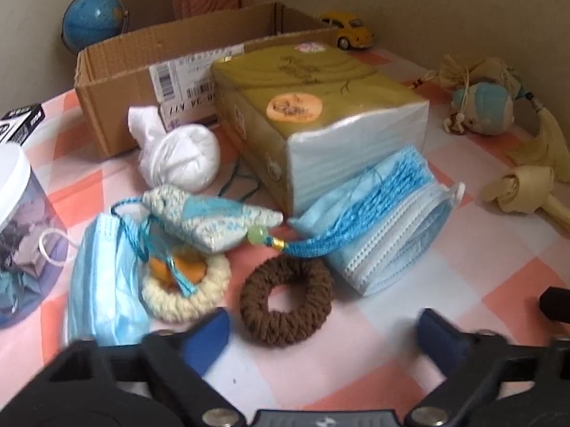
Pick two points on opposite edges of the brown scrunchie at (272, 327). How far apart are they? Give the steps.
Physical span ≈ 4.1 cm
Opposite edges: (239, 296), (330, 305)
Span in the image = √((330 − 239)² + (305 − 296)²) = 91 px
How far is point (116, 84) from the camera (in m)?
0.207
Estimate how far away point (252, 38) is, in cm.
36.1
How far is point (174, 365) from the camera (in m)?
0.079
